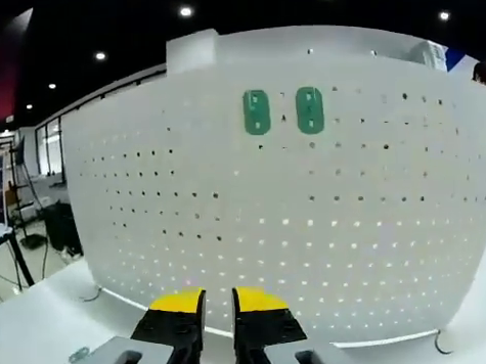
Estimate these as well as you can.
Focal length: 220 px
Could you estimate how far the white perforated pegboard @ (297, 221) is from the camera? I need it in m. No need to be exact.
0.21
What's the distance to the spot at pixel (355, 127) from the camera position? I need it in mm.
181
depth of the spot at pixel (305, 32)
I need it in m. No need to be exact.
2.21
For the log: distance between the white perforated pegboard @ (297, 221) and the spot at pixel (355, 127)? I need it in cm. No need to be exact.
11
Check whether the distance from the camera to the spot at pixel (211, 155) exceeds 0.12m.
yep
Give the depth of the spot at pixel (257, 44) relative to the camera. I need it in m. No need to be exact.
2.39
